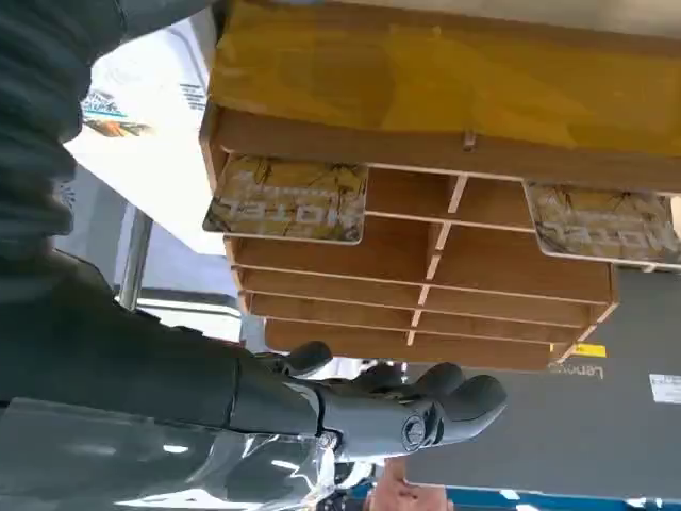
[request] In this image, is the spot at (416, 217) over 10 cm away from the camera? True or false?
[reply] True
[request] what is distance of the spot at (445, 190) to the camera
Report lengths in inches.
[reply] Approximately 8.2 in
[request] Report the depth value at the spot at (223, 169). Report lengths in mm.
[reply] Approximately 181 mm
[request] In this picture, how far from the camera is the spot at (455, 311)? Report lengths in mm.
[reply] Approximately 271 mm
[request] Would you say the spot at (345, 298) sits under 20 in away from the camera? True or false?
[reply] True
